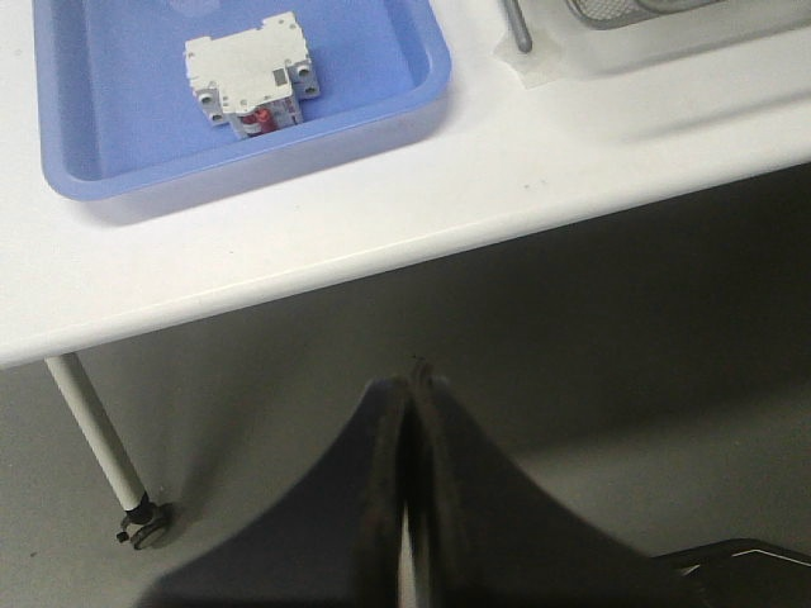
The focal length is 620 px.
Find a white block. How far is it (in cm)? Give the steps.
Position in the image: (250, 85)
Endpoints: (195, 96), (311, 62)
Apparent size = sqrt((311 - 195)**2 + (96 - 62)**2) = 121 px
Real size ~ 7.4 cm
Distance = focal length * real size / apparent size = 620 * 7.4 / 121 = 37.9 cm
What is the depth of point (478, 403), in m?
1.13
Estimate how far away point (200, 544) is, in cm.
108.4
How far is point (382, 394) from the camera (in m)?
0.11
